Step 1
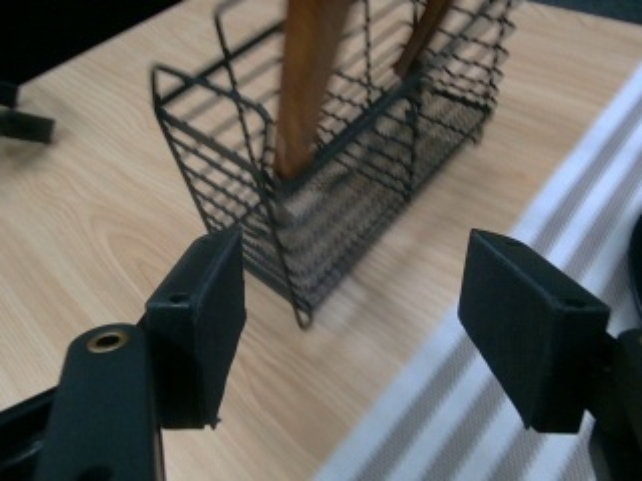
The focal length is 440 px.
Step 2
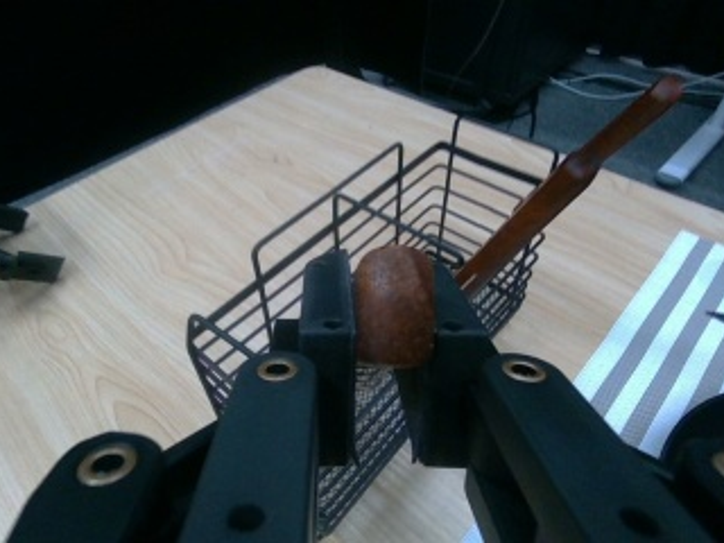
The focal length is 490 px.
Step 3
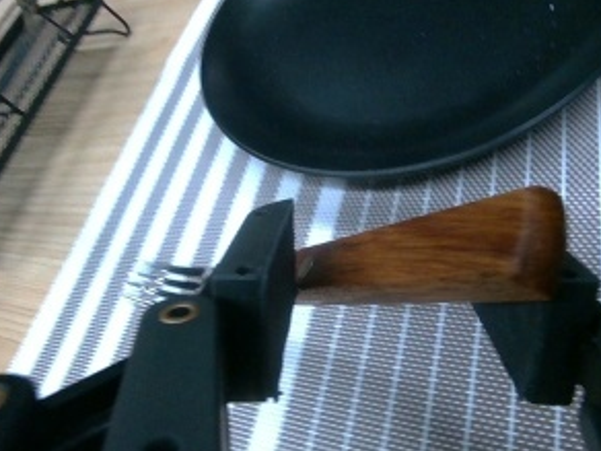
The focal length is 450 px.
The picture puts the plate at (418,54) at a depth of 8.3 inches.
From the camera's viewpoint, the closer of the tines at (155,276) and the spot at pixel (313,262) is the spot at pixel (313,262).
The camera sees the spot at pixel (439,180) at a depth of 7.2 inches.
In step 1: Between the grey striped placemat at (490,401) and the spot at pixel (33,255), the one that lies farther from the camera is the spot at pixel (33,255).
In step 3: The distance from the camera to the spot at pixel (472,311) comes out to 6.1 inches.
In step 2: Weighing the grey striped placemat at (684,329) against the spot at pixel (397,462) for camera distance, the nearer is the spot at pixel (397,462).
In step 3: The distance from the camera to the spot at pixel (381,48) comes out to 8.8 inches.
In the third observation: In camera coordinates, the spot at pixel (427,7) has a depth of 8.9 inches.
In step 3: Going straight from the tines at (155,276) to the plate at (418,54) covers 6.5 inches.
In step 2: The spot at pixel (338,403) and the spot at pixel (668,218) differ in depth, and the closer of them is the spot at pixel (338,403).
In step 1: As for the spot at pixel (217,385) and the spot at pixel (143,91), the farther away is the spot at pixel (143,91).
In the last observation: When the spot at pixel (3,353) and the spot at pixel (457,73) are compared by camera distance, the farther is the spot at pixel (3,353).
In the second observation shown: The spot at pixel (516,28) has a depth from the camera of 57.8 inches.
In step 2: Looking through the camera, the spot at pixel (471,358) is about 3.1 inches away.
